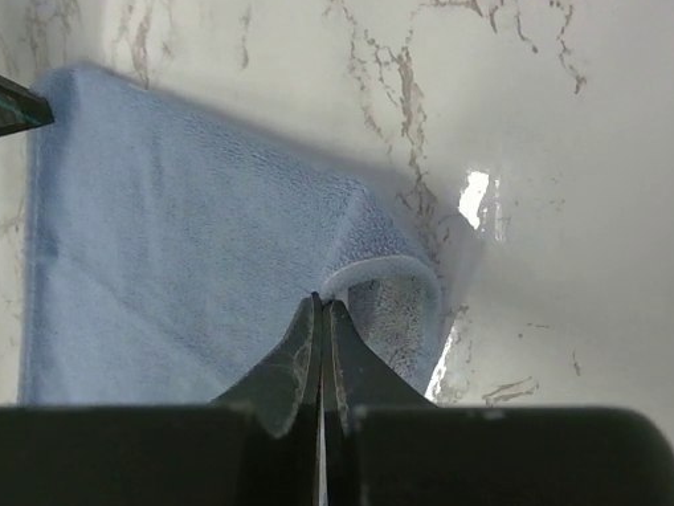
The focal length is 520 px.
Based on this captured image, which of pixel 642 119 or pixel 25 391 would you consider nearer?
pixel 642 119

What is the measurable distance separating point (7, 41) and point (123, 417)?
0.39 m

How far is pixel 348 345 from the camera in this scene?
0.351 ft

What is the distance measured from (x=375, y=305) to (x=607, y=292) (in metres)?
0.07

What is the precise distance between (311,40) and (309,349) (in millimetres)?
125

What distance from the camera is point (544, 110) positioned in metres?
0.14

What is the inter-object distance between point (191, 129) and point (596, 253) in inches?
6.90

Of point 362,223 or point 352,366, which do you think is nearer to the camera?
point 352,366

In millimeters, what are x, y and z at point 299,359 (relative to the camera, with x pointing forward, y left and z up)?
(99, 7, -20)

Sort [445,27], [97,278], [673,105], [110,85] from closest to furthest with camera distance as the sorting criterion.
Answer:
[673,105]
[445,27]
[110,85]
[97,278]

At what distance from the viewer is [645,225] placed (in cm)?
13.2

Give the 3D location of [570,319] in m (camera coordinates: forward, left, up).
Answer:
(0.146, -0.065, -0.019)

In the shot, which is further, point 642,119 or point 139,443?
point 642,119

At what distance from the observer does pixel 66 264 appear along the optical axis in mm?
317

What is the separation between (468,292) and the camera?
16.3 cm

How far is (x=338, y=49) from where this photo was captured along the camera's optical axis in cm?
17.9

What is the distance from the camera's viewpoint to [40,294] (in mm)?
339

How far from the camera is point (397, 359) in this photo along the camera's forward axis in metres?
0.18

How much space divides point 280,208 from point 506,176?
3.65 inches

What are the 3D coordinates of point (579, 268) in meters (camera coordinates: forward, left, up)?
(0.143, -0.067, -0.004)

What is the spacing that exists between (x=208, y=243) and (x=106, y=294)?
3.85 inches

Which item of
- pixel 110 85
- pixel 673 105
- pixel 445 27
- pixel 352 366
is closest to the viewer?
pixel 352 366

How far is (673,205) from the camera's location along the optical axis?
0.419 feet
